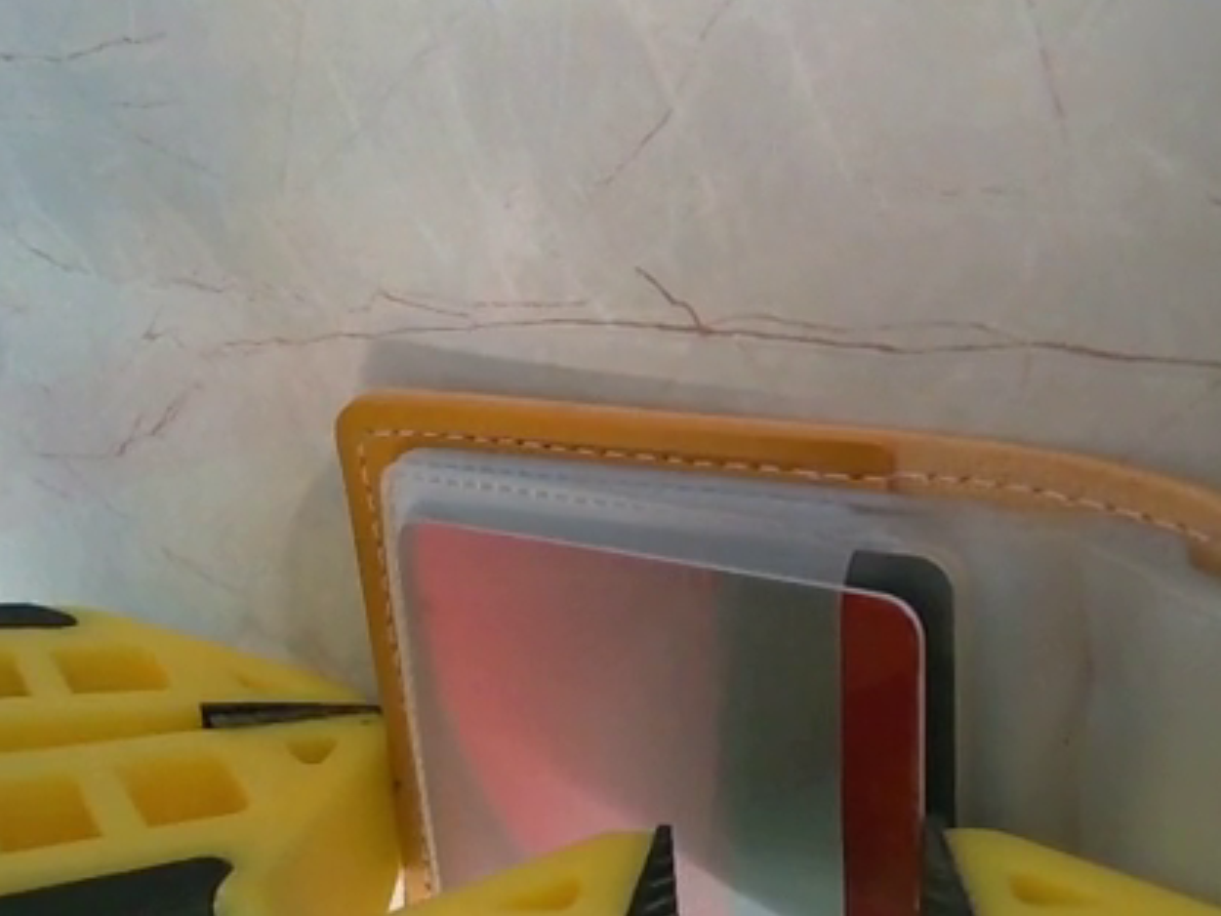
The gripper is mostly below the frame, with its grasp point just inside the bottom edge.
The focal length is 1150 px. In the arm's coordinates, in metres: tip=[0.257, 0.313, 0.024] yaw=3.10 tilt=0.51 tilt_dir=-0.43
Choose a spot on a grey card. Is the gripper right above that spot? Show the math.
Grey card: at (765, 776)
Spot straight below the gripper: (809, 869)
Offset right in the picture ≈ -0.004 m
Offset up in the picture ≈ 0.007 m
Picture right, in the arm's axes = (cos(yaw), sin(yaw)) = (cos(3.10), sin(3.10)) = (-0.999, 0.042)
Picture up, in the arm's axes = (-sin(yaw), cos(yaw)) = (-0.042, -0.999)
Move = offset right × picture right + offset up × picture up = -0.004 × (-0.999, 0.042) + 0.007 × (-0.042, -0.999) = (0.004, -0.007) m
Goal = tip + move = (0.257, 0.313) + (0.004, -0.007) = (0.261, 0.306) m
Length of the move = √(0.004² + (-0.007)²) = 0.008 m
Lined up (within 0.02 m)? 0.008 < 0.02, so yes
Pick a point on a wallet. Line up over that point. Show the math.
Wallet: at (733, 452)
Spot straight below the gripper: (809, 869)
Offset right in the picture ≈ -0.011 m
Offset up in the picture ≈ 0.033 m
Picture right, in the arm's axes = (cos(yaw), sin(yaw)) = (cos(3.10), sin(3.10)) = (-0.999, 0.042)
Picture up, in the arm's axes = (-sin(yaw), cos(yaw)) = (-0.042, -0.999)
Move = offset right × picture right + offset up × picture up = -0.011 × (-0.999, 0.042) + 0.033 × (-0.042, -0.999) = (0.010, -0.033) m
Goal = tip + move = (0.257, 0.313) + (0.010, -0.033) = (0.267, 0.280) m
Length of the move = √(0.010² + (-0.033)²) = 0.034 m
Already lined up (within 0.02 m)? 0.034 ≥ 0.02, so no
